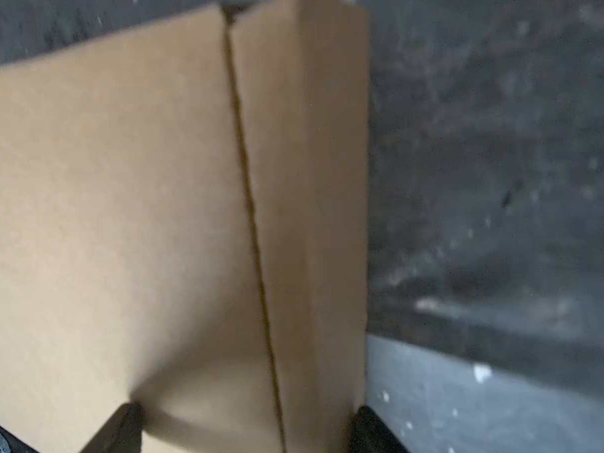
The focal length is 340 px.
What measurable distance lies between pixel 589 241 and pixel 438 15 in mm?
60

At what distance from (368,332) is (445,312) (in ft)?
0.082

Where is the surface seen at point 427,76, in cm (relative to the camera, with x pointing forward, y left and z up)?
(8.8, -2.9, 3.4)

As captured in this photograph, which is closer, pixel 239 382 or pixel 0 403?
pixel 239 382

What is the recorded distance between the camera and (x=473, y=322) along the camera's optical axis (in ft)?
0.345

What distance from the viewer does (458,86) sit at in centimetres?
8.7

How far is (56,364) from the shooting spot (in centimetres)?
10.3

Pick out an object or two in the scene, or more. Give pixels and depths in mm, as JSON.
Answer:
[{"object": "paper box", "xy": [73, 198], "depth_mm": 69}]

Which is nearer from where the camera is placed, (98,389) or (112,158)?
(112,158)

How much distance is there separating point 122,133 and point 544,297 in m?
0.107

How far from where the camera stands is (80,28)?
0.387 feet

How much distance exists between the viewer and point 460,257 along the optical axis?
0.328 ft

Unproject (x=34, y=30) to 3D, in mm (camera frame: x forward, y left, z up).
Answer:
(127, 114, 78)

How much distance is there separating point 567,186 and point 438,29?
0.044 m

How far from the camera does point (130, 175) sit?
62 millimetres

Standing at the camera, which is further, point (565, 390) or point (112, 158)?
point (565, 390)

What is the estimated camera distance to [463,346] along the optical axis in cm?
10.9

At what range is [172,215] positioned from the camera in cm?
6.2
